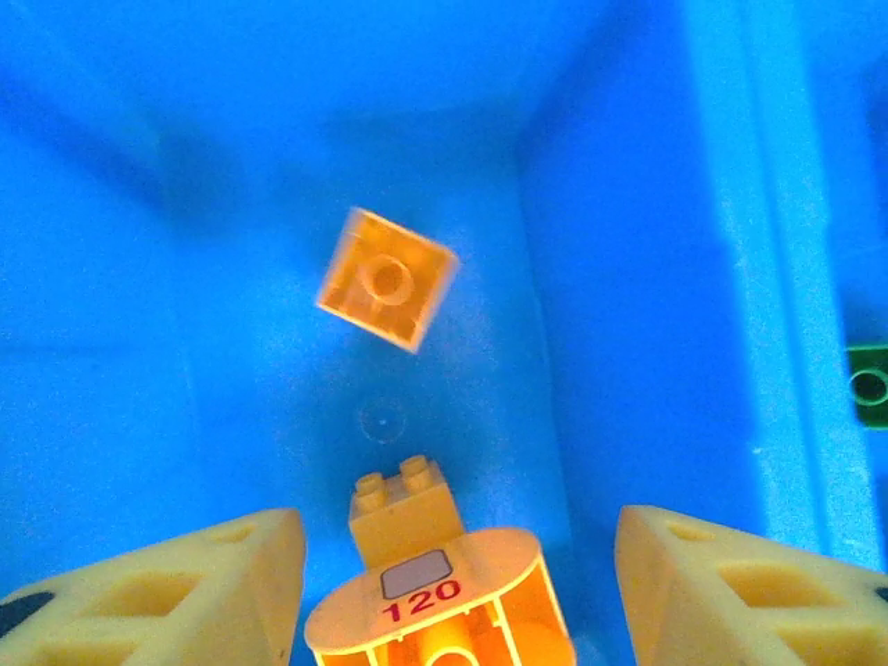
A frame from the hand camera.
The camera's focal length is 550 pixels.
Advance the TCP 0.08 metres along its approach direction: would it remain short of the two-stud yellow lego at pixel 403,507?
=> no
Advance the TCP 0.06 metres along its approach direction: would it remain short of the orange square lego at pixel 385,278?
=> yes
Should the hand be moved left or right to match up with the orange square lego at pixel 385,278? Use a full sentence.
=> To grasp the orange square lego at pixel 385,278, the jaws have to slide left.
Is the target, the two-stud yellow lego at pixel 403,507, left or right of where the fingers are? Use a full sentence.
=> With respect to the fingers, the two-stud yellow lego at pixel 403,507 is located on the left.
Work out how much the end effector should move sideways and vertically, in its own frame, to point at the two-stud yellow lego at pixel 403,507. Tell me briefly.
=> It's 0.016 metres to the left and 0.046 metres down.
